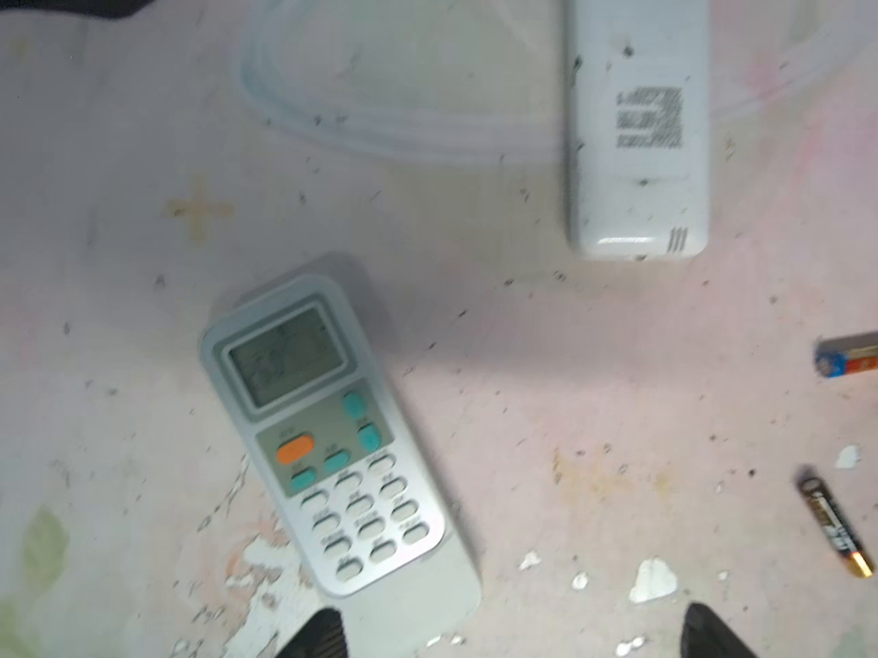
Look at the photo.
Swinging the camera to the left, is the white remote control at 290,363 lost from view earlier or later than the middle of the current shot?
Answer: later
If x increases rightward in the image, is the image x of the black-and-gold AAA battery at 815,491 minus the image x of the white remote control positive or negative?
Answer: positive
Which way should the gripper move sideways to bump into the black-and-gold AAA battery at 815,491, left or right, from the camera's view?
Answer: right
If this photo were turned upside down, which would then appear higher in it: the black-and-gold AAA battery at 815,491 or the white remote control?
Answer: the black-and-gold AAA battery
